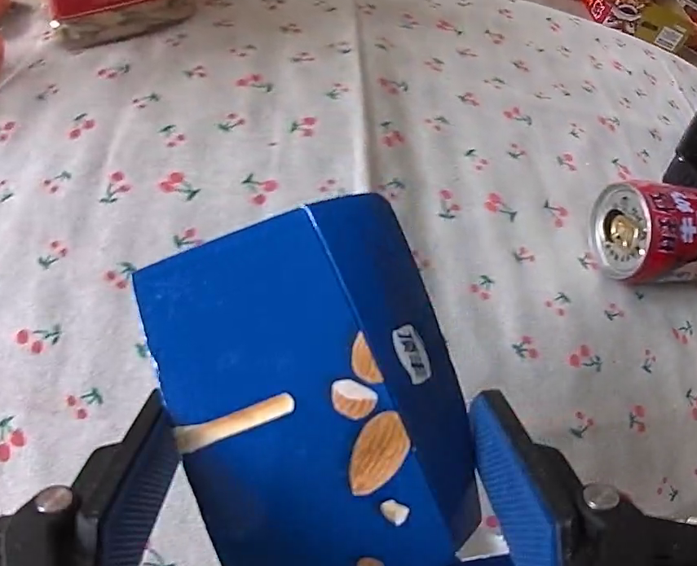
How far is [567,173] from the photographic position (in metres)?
0.27

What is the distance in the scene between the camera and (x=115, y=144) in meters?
0.21

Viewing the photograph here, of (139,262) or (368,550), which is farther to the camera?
(139,262)

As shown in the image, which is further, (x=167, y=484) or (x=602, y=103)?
(x=602, y=103)

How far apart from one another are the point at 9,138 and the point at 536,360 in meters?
0.28

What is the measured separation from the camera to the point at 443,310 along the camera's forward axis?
21.1 cm

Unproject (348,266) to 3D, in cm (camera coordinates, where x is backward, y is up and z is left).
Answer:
(-11.2, 0.4, 0.0)

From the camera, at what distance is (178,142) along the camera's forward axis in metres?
0.22

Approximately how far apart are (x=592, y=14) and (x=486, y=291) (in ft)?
3.98

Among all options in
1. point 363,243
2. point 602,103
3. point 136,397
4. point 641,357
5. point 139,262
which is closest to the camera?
point 363,243

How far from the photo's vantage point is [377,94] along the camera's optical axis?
0.26 meters

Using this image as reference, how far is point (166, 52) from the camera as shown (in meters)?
0.25

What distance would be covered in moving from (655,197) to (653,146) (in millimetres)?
134

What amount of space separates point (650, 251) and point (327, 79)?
7.33 inches

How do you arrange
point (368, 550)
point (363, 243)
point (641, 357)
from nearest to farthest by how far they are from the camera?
point (368, 550) < point (363, 243) < point (641, 357)

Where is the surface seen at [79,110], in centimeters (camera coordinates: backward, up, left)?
(-21.9, 8.8, 13.6)

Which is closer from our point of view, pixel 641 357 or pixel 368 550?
pixel 368 550

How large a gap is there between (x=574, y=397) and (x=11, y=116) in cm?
31.0

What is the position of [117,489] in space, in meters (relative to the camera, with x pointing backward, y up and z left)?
(-0.076, -0.037, 0.040)

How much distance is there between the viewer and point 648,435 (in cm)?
20.2

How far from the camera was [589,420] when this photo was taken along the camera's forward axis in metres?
0.20

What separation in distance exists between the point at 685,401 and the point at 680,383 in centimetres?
1.0

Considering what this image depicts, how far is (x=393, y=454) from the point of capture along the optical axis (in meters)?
0.10
